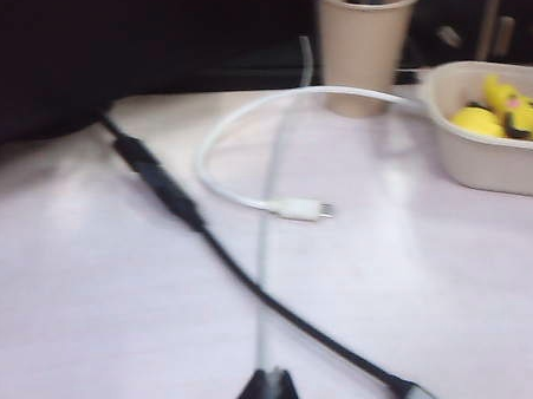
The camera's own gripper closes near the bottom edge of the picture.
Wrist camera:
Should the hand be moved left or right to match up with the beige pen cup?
right
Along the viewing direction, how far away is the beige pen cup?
37.1 centimeters
